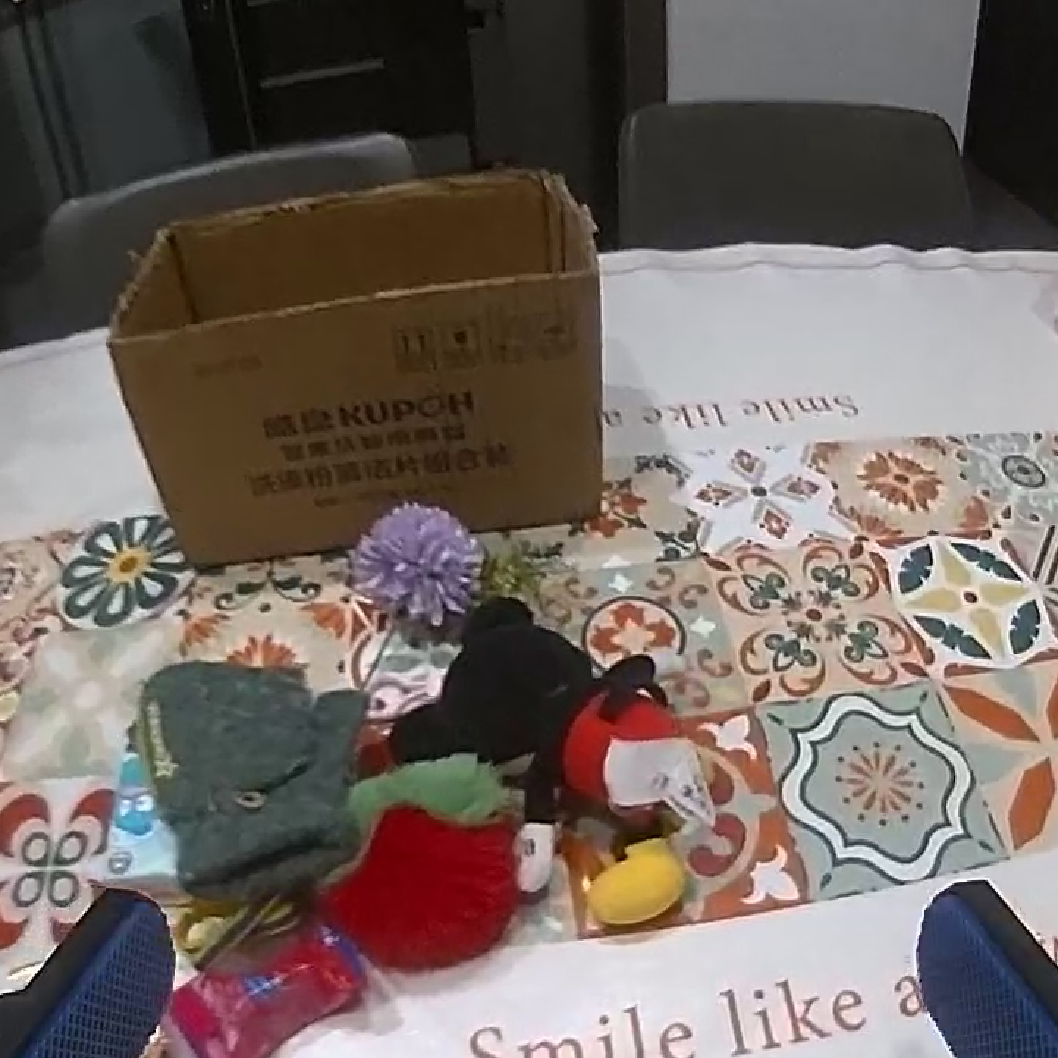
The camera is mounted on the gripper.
Query: How far off is the red fluffy strawberry plush from whoever took this picture, in inches?
Result: Roughly 12.0 inches.
Query: Point to the patterned tile runner, then give the depth in inches.
Result: [1042, 737], 14.8 inches
Query: Find an open cardboard box. Give the pixel, then the depth in inches.
Result: [367, 385], 16.0 inches
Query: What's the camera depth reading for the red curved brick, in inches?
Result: No red curved brick visible.
